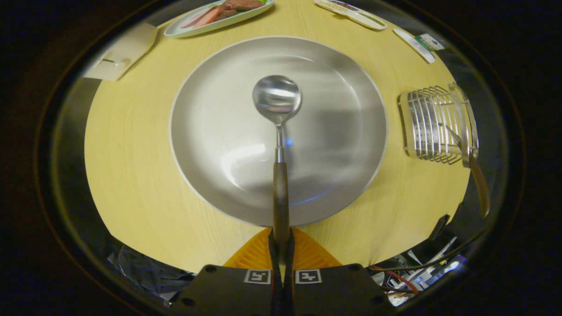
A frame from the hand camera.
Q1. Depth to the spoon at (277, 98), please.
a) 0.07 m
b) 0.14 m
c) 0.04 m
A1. b

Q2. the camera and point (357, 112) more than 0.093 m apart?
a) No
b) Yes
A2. b

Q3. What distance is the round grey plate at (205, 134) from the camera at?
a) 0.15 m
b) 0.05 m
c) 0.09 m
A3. a

